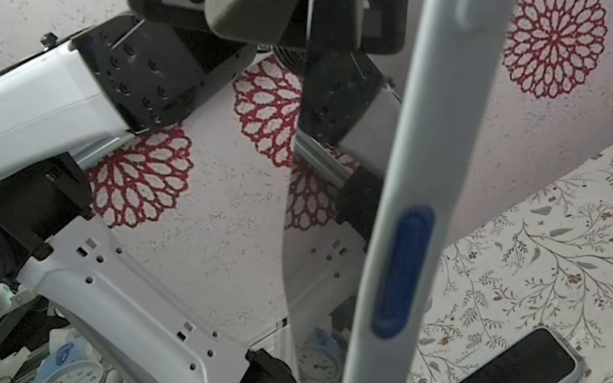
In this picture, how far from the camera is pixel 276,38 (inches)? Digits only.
6.0
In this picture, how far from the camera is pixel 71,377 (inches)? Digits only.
38.4
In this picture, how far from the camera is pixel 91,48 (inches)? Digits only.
11.8
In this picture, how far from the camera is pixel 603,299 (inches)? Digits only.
19.4
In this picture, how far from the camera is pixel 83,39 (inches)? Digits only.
11.9
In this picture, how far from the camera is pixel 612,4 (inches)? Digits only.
27.2
